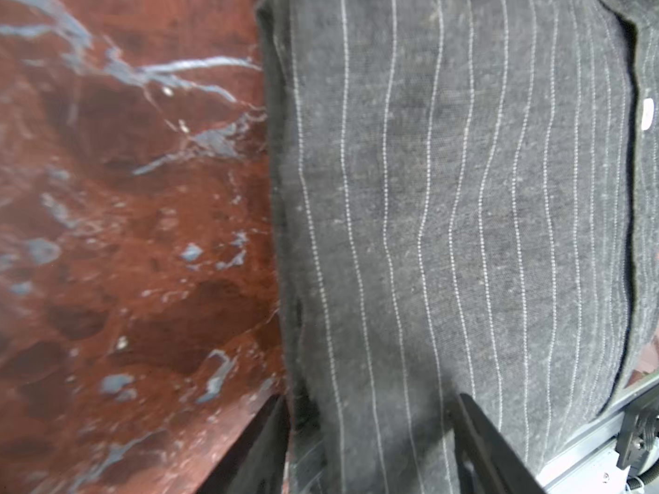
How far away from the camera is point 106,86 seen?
7.8cm

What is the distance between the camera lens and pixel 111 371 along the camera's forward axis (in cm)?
9.4

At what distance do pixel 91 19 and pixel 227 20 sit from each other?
0.092 feet

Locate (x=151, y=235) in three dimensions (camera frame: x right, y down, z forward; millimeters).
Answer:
(-46, -3, 89)

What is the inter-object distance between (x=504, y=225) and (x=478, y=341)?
0.036 m

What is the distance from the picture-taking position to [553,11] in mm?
84

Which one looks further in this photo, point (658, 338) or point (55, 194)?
point (658, 338)

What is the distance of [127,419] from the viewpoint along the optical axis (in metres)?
0.099

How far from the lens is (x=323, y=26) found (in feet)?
0.244

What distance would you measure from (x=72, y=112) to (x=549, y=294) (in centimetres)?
14.5

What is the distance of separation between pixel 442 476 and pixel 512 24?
0.129m

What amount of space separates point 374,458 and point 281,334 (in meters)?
0.044

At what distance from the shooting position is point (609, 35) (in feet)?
0.331

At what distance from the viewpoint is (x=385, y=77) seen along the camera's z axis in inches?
2.99

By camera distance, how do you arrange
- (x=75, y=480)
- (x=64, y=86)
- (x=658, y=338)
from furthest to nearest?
(x=658, y=338) → (x=75, y=480) → (x=64, y=86)

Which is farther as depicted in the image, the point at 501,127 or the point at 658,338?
the point at 658,338

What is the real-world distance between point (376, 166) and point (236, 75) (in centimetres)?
4.4

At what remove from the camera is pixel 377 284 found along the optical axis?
0.296 feet

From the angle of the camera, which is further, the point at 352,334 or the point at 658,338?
the point at 658,338

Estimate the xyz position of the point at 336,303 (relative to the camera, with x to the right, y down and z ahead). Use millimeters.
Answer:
(3, 14, 88)

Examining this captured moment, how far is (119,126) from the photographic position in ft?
0.266

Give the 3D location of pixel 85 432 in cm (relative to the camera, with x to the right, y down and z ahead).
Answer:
(-6.4, 4.6, 9.5)

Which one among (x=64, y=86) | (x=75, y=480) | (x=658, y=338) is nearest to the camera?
(x=64, y=86)
